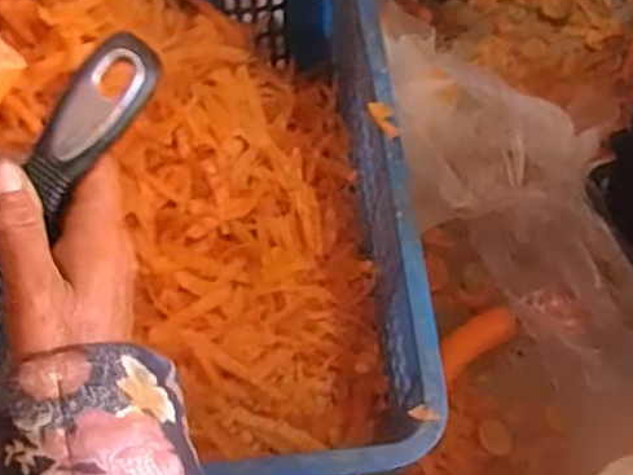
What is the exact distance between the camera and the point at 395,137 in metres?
0.618

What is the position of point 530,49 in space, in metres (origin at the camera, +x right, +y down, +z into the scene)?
(0.258, -0.224, 1.019)

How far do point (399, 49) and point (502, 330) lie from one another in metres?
0.347

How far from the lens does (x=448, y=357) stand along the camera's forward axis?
2.715ft

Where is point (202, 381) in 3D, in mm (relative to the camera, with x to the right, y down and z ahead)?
(-100, 127, 699)

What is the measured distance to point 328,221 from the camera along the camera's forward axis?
30.34 inches

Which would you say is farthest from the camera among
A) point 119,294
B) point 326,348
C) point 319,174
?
point 319,174

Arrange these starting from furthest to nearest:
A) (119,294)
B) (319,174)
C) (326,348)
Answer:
1. (319,174)
2. (326,348)
3. (119,294)

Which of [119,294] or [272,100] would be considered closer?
[119,294]

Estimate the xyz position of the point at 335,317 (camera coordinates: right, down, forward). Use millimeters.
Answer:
(17, 73, 722)

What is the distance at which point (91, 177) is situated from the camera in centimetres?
35.6

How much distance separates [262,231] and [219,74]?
16.0 cm

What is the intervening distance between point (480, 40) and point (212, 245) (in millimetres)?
480

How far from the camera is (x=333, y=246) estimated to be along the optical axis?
29.77 inches

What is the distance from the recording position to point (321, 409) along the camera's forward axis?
2.316 ft

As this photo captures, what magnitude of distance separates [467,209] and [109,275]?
556mm

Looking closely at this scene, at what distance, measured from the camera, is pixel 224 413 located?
702mm

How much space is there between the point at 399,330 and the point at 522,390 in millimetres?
272

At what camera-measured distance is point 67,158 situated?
34.6 centimetres

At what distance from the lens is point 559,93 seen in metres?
0.948

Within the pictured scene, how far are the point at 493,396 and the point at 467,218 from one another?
0.188 metres

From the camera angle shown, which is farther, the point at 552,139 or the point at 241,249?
the point at 552,139
